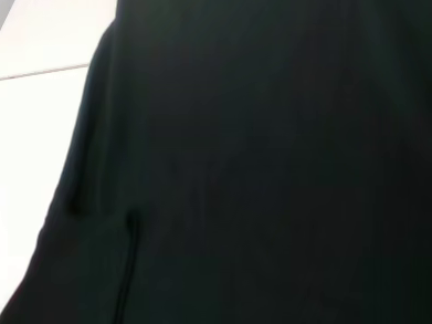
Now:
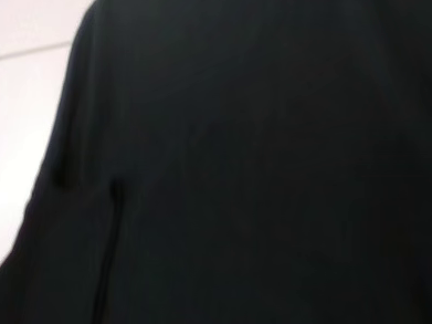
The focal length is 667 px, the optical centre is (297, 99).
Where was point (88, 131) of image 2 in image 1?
[105, 157]
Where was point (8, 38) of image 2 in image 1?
[22, 56]
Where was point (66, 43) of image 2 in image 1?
[84, 65]
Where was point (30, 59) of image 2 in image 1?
[44, 79]
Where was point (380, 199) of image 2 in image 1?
[410, 246]
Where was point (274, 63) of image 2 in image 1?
[298, 97]
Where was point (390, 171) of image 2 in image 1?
[421, 218]
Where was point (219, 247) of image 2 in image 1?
[240, 286]
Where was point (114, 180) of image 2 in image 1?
[131, 210]
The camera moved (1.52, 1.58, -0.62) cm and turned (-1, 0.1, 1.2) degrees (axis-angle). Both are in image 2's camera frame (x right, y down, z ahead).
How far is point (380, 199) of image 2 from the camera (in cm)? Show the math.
Match in image 1: (410, 246)
Lens distortion: small
Corrected for the turn = (410, 246) rotated by (1, -0.1, -1.2) degrees = (411, 231)
Shift in y = 231 − 199 = 32 px
Pixels from centre = 231 − 99 = 132 px
Depth = (focal length × move down − pixels from centre × move ahead) ÷ shift = (667 × 1.58 − 132 × (-0.62)) ÷ 32 = (1053.86 − (-81.84)) ÷ 32 = 1135.7 ÷ 32 = 35.5 cm
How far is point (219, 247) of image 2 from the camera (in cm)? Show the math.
Match in image 1: (240, 286)
Lens distortion: small
Corrected for the turn = (240, 286) rotated by (1, -0.1, -1.2) degrees = (243, 275)
Shift in y = 275 − 247 = 28 px
Pixels from centre = 275 − 99 = 176 px
Depth = (focal length × move down − pixels from centre × move ahead) ÷ shift = (667 × 1.58 − 176 × (-0.62)) ÷ 28 = (1053.86 − (-109.12)) ÷ 28 = 1162.98 ÷ 28 = 41.5 cm
